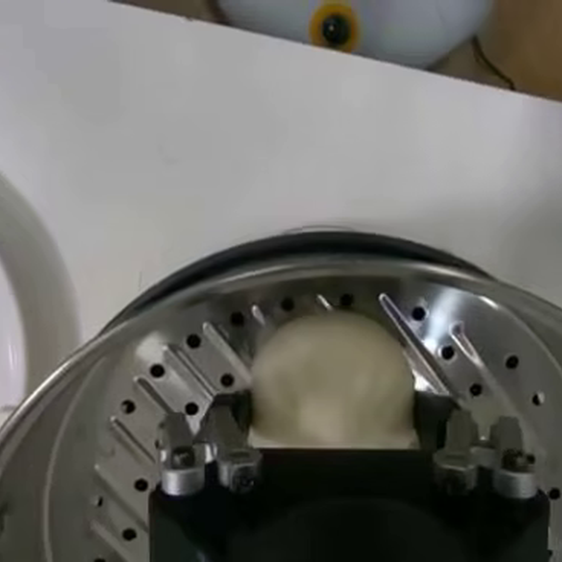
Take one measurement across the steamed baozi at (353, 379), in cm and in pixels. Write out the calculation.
True size ≈ 7.5 cm
Opposite edges: (251, 379), (413, 379)
Size in the image = 413 - 251 = 162 px
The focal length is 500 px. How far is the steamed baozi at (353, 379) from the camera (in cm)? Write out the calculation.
Distance = focal length · true size / size in the image = 500 · 7.5 / 162 = 23.1 cm
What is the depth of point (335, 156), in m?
0.368
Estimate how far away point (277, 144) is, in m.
0.363
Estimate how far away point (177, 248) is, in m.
0.371
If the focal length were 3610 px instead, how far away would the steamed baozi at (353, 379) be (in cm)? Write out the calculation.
Distance = focal length · true size / size in the image = 3610 · 7.5 / 162 = 167.1 cm
